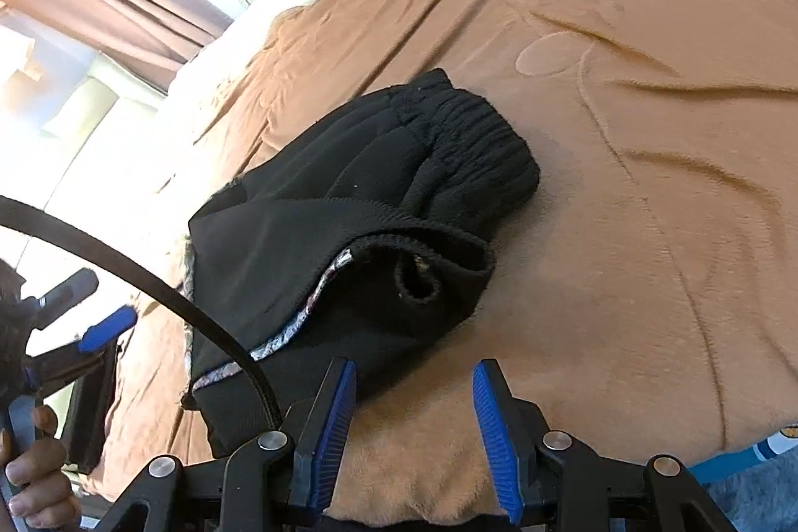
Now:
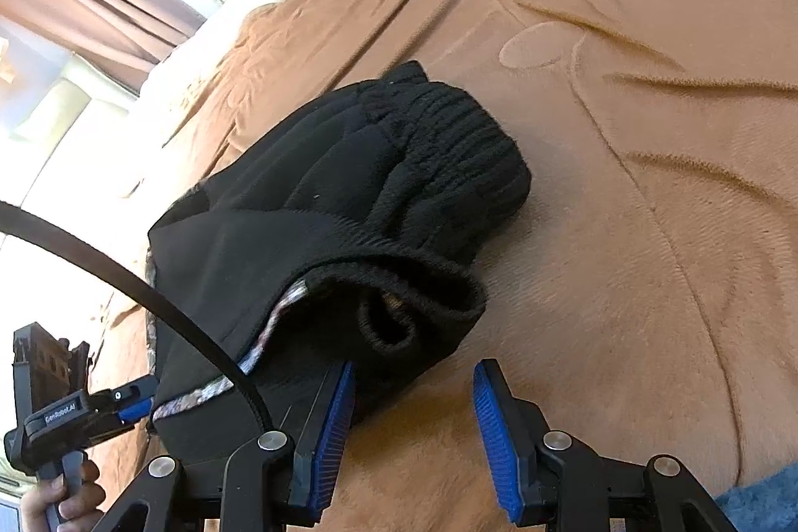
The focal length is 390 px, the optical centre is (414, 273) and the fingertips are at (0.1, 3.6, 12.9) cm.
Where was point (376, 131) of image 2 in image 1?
[406, 132]
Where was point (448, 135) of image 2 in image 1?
[468, 135]
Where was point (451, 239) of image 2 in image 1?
[470, 221]
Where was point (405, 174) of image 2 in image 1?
[432, 168]
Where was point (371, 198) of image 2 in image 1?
[403, 188]
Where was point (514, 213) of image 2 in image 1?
[524, 202]
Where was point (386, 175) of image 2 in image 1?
[416, 169]
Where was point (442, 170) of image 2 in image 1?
[463, 164]
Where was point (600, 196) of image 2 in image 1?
[598, 188]
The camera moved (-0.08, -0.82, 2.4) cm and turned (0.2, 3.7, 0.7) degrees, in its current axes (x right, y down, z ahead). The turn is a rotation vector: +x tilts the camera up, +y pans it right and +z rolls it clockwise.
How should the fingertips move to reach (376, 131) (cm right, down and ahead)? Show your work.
Same point in image 1: (406, 132)
Lens distortion: small
Without the rotation = (406, 132) rotated by (-0.2, -3.7, -0.7) degrees = (379, 133)
Shift in x = 379 - 376 = 3 px, too small to triangulate
Depth by eye ~ 14.6 cm
Right of the camera ~ -1.5 cm
Down from the camera ~ -5.6 cm
Offset = (right, down, depth) - fingertips = (-1.5, -5.6, 14.6) - (0.1, 3.6, 12.9) = (-1.6, -9.2, 1.7) cm
If I closed now, would that point be between the fingertips? no
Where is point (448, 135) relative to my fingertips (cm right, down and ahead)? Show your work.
Same point in image 1: (468, 135)
Lens distortion: small
Without the rotation = (468, 135) rotated by (-0.2, -3.7, -0.7) degrees = (441, 137)
Shift in x = 441 - 448 = -7 px, too small to triangulate
Depth by eye ~ 13.7 cm
Right of the camera ~ 1.2 cm
Down from the camera ~ -5.1 cm
Offset = (right, down, depth) - fingertips = (1.2, -5.1, 13.7) - (0.1, 3.6, 12.9) = (1.1, -8.7, 0.8) cm
If I closed now, would that point be between the fingertips? no
